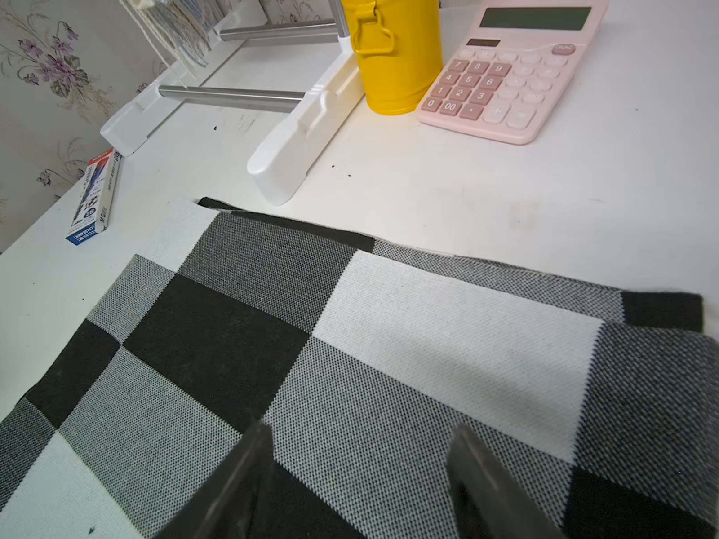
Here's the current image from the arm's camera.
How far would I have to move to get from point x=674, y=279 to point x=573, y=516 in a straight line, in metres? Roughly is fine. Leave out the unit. 0.14
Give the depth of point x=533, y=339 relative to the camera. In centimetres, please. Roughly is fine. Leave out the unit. 18
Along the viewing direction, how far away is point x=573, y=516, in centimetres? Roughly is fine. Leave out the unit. 14
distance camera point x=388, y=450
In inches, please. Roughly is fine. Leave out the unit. 7
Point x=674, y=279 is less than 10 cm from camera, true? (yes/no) no
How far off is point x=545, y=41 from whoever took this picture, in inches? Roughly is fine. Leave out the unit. 11
